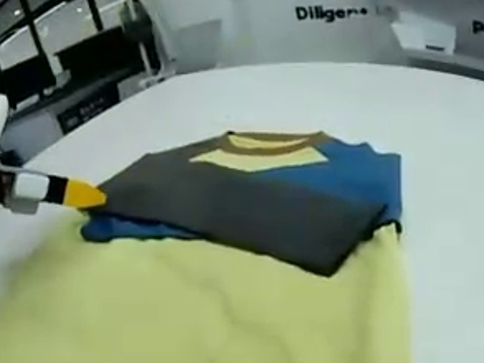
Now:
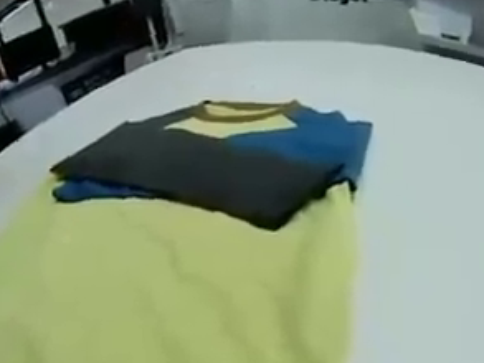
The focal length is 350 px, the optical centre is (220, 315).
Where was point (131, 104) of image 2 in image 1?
[123, 138]
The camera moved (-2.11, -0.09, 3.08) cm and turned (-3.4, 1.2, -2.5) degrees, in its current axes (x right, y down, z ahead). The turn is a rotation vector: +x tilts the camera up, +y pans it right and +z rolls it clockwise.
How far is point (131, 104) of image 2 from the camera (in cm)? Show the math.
Same point in image 1: (123, 138)
Lens distortion: too large to triangulate
Depth by eye ~ 51.8 cm
